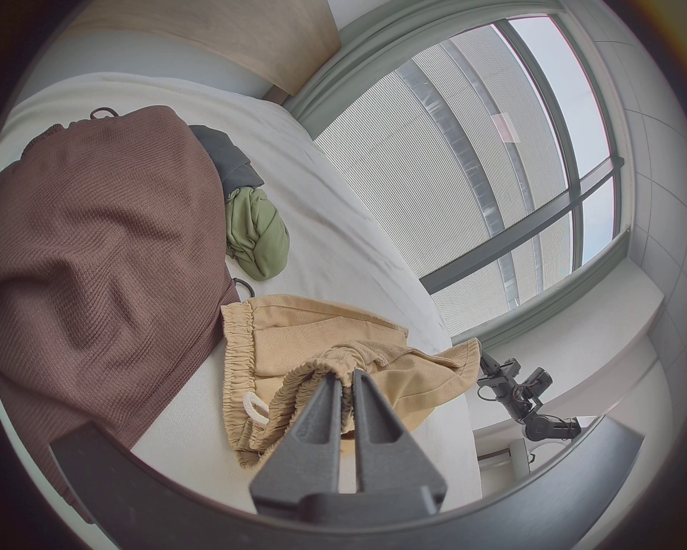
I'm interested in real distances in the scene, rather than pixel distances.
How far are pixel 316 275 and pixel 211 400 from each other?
0.244 metres

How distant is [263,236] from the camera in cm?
21.4

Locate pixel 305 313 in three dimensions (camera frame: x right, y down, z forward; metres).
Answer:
(-0.050, 0.049, 0.239)

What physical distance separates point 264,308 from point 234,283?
0.049 meters

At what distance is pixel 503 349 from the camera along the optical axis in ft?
4.871

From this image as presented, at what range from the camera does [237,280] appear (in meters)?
0.197

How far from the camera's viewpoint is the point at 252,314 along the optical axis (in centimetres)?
17.3

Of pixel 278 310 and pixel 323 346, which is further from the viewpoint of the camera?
pixel 323 346

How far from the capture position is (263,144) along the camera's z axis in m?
0.390

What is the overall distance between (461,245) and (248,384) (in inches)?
61.69

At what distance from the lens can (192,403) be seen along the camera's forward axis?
10.5 cm

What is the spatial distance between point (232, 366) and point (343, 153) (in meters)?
1.183

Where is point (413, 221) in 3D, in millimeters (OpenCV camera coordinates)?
(487, -374, 1217)

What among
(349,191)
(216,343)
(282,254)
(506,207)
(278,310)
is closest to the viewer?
(216,343)

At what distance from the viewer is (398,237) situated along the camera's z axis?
1296mm

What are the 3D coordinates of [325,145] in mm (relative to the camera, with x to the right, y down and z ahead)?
(-110, -776, 970)

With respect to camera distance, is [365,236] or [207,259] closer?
[207,259]

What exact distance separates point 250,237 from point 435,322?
118.6 centimetres

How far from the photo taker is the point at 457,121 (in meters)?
0.802

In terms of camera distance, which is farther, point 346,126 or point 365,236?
point 346,126

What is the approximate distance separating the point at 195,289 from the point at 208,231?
61 mm

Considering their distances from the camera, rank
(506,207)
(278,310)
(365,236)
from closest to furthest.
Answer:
1. (278,310)
2. (365,236)
3. (506,207)

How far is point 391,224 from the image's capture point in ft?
4.068
